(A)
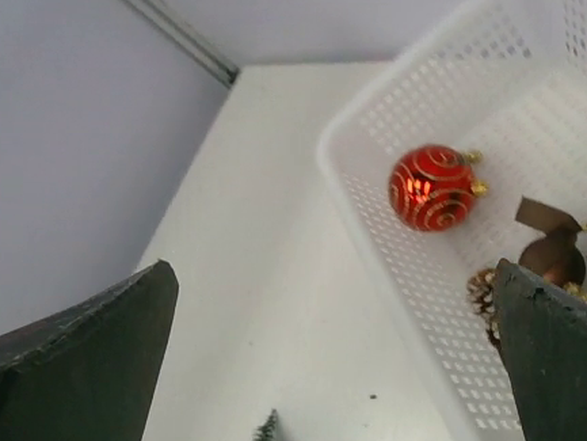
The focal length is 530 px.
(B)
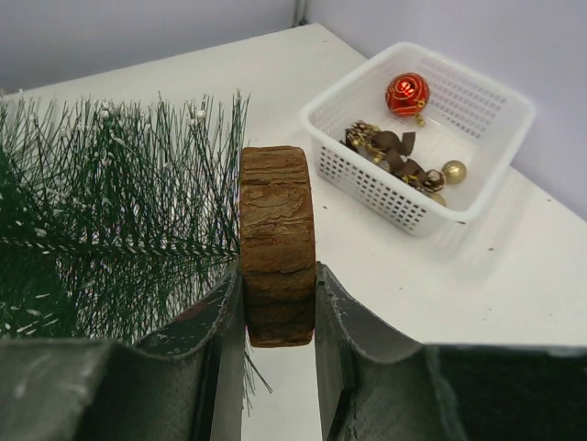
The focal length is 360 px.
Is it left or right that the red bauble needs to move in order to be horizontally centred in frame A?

left

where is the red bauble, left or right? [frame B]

right

